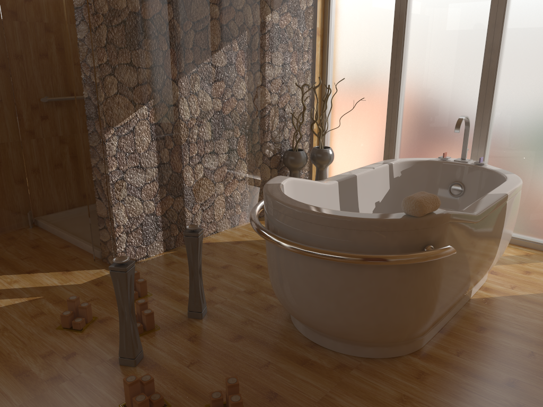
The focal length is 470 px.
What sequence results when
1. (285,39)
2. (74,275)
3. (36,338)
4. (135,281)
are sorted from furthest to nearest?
(285,39)
(74,275)
(135,281)
(36,338)

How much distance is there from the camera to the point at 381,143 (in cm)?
387

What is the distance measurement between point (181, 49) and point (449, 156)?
2.08 metres

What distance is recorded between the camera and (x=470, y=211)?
2.12 meters

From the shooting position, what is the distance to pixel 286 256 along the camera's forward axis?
195 centimetres

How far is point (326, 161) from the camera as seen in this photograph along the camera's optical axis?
3830 mm

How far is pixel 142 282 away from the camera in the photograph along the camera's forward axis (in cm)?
255

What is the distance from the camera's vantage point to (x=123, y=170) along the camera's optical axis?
2765mm

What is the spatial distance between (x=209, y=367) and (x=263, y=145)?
203 centimetres

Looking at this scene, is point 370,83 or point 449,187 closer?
point 449,187

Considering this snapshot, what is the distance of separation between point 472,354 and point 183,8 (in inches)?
96.9

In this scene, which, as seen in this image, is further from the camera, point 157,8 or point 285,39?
point 285,39

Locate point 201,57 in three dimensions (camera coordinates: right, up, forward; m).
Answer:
(-0.45, 0.94, 3.03)

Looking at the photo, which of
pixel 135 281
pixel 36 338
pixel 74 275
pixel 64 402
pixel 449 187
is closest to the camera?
pixel 64 402

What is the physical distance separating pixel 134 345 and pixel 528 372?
1.65m

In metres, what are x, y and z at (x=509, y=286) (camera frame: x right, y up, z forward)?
(1.36, -0.48, 2.70)

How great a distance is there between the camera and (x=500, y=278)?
280 centimetres

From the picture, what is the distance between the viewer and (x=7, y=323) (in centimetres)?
231

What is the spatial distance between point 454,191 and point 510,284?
2.29 feet

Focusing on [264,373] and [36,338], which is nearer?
[264,373]

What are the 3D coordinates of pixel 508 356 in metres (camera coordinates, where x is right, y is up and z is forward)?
(1.05, -0.67, 2.07)

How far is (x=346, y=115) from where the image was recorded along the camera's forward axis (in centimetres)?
403

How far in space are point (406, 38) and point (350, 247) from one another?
2.38 meters
